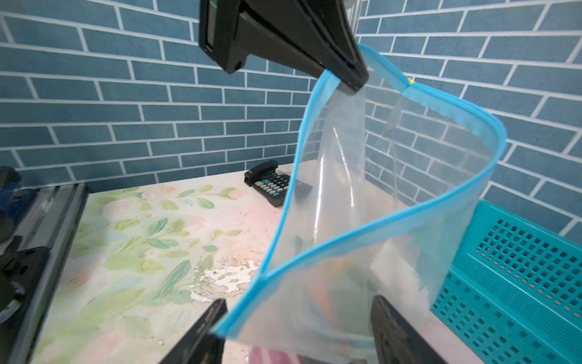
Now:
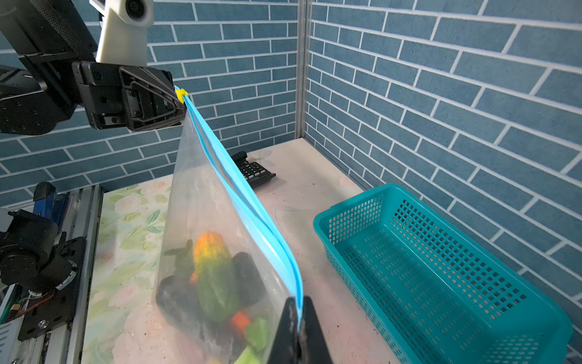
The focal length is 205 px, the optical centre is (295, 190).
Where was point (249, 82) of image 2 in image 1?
[286, 87]
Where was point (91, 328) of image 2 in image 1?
out of view
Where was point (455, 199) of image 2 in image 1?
[573, 219]
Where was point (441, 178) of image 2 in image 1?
[549, 192]
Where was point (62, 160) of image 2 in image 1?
[42, 142]
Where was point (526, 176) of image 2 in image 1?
out of view
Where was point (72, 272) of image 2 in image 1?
[13, 303]
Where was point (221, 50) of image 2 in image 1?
hidden
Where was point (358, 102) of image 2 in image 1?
[414, 112]
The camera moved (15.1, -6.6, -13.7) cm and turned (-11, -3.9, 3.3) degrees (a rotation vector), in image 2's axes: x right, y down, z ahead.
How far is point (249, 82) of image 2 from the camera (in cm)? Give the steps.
Match in image 1: (286, 87)
Lens distortion: small, but non-square pixels can throw off triangulation
Depth ≈ 71.2 cm
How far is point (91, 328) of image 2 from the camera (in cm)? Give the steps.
Match in image 1: out of view, so can't triangulate
Depth ≈ 37.1 cm
